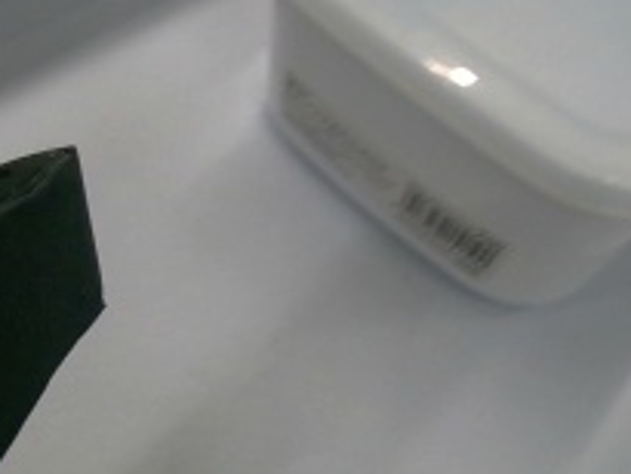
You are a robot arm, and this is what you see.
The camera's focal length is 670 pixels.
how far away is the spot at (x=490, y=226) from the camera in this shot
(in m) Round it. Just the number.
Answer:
0.15
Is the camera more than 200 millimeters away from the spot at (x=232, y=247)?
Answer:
no
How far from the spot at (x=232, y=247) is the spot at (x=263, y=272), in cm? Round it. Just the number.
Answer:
1
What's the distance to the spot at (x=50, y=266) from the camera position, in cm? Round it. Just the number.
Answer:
9
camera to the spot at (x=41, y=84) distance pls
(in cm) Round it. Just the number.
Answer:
19
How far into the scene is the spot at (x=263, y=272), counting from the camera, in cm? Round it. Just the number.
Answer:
17
